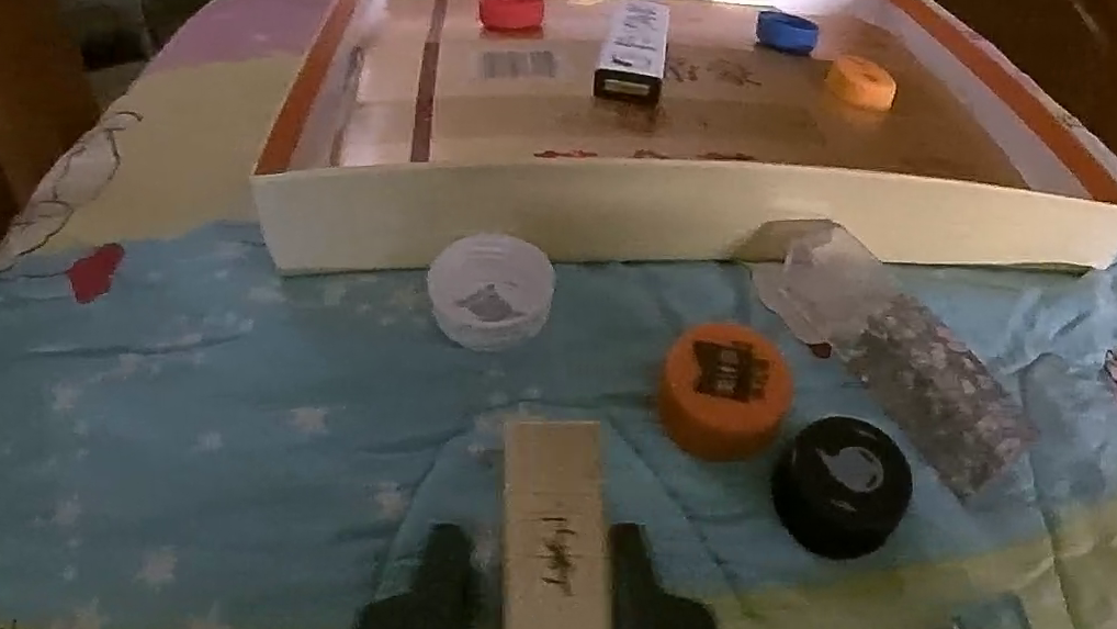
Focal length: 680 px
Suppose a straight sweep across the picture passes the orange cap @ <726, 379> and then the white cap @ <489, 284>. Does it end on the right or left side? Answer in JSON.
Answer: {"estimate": "left"}
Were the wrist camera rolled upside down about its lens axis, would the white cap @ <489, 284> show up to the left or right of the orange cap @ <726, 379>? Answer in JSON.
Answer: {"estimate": "right"}
